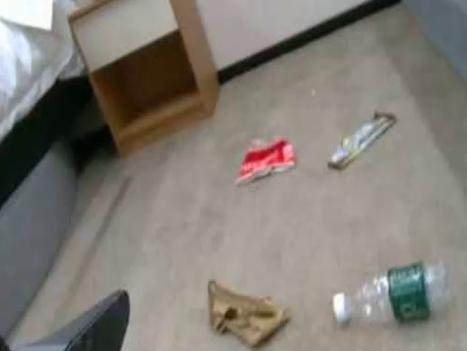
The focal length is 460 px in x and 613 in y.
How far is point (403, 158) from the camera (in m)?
1.046
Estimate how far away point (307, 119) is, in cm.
141.1
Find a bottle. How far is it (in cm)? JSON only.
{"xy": [407, 293], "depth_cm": 67.3}
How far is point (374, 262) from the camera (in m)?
0.832
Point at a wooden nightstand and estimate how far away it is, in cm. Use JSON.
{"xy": [142, 41], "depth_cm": 165.9}
